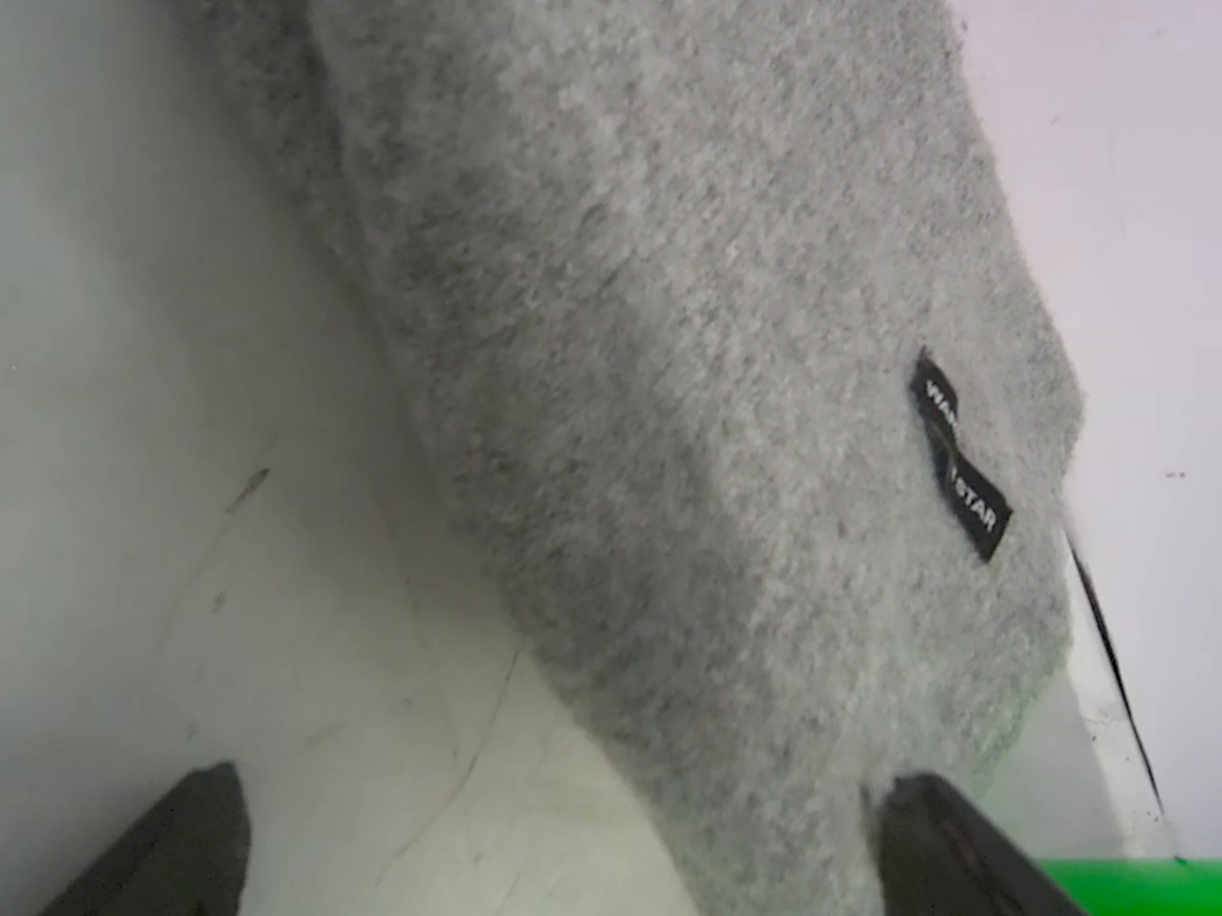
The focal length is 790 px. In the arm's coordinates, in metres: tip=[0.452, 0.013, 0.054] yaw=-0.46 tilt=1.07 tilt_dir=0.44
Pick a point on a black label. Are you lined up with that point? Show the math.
Black label: at (972, 494)
Going straight down, the gripper lands at: (419, 782)
Offset right in the image ≈ 0.120 m
Offset up in the image ≈ 0.047 m
Image right, in the arm's axes = (cos(yaw), sin(yaw)) = (cos(-0.46), sin(-0.46)) = (0.896, -0.444)
Image up, in the arm's axes = (-sin(yaw), cos(yaw)) = (0.444, 0.896)
Move = offset right × image right + offset up × image up = 0.120 × (0.896, -0.444) + 0.047 × (0.444, 0.896) = (0.128, -0.011) m
Target = tip + move = (0.452, 0.013) + (0.128, -0.011) = (0.580, 0.002) m
Distance to move = √(0.128² + (-0.011)²) = 0.128 m
Lined up (within 0.02 m)? 0.128 ≥ 0.02, so no
